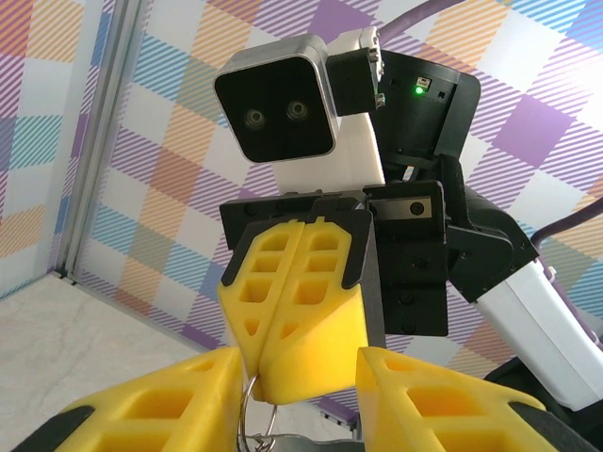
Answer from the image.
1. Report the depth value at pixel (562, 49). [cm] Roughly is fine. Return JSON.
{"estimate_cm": 54}
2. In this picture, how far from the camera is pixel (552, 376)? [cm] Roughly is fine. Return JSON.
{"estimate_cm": 31}
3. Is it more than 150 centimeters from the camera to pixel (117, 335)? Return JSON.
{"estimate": false}
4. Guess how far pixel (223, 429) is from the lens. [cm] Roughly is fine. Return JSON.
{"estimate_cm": 7}
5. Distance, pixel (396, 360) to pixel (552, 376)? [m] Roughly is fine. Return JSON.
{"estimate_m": 0.32}
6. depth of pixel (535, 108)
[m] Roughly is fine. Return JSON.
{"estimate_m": 0.57}
